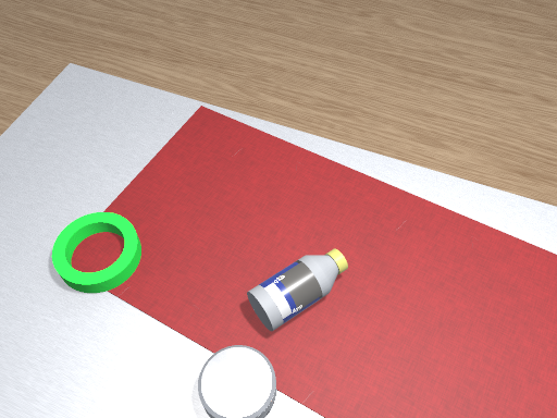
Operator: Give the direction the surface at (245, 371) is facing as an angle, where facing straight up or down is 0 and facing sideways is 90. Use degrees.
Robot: about 0 degrees
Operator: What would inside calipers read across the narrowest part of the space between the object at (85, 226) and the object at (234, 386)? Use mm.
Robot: about 165 mm
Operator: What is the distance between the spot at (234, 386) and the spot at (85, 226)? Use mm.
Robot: about 302 mm
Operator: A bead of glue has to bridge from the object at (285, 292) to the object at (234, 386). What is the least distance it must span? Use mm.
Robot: about 31 mm
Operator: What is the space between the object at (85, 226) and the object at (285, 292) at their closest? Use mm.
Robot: about 157 mm
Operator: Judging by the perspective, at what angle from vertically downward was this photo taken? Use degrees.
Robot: about 35 degrees
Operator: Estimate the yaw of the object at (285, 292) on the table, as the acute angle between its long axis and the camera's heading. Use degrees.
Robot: about 57 degrees
